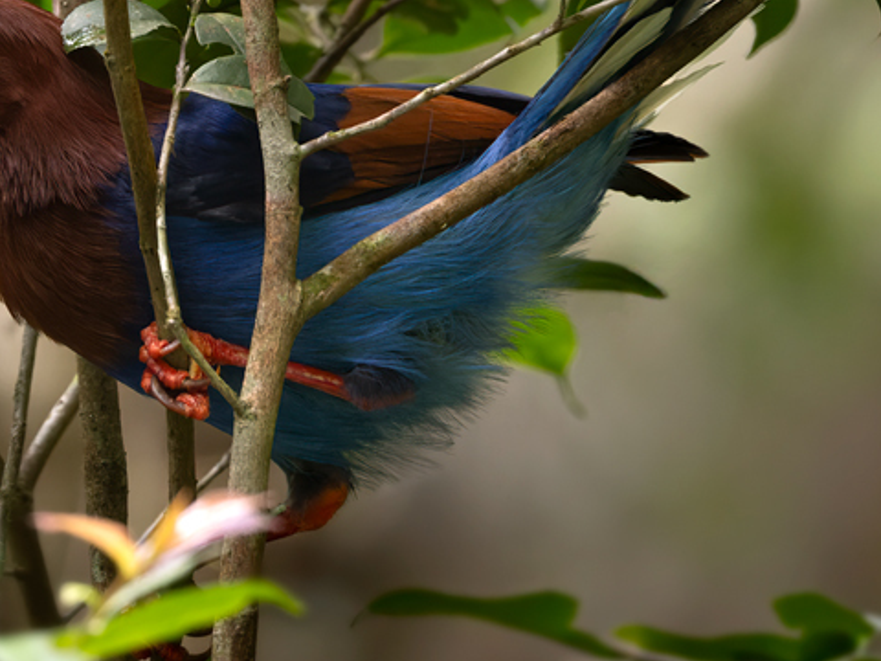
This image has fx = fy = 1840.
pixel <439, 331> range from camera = 477 millimeters.
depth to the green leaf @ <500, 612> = 472 millimeters.
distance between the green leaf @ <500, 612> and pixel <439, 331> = 73 millimeters.
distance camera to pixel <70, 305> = 453 millimeters.
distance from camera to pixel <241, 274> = 461 millimeters.
